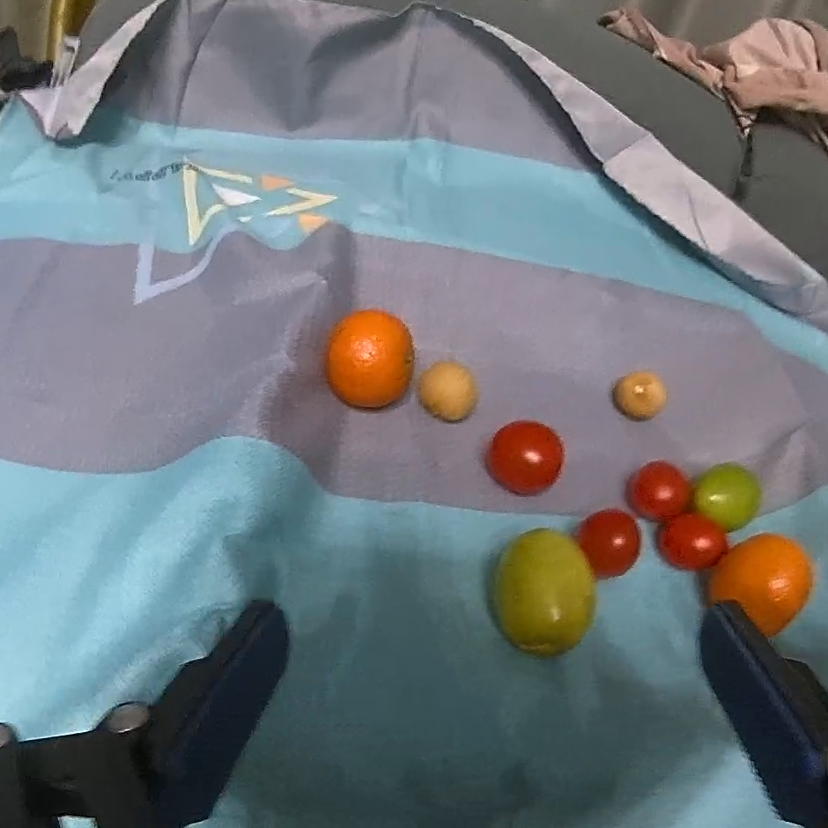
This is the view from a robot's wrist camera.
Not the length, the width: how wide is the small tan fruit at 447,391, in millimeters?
Approximately 28 mm.
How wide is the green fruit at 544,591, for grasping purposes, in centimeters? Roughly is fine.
Approximately 4 cm.
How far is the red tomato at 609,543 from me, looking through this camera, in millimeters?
Approximately 201 mm.
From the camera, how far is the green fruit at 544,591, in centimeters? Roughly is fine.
Approximately 17 cm.
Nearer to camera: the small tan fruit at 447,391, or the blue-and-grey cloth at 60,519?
The blue-and-grey cloth.
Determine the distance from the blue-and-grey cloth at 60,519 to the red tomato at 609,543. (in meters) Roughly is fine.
Approximately 0.21 m.
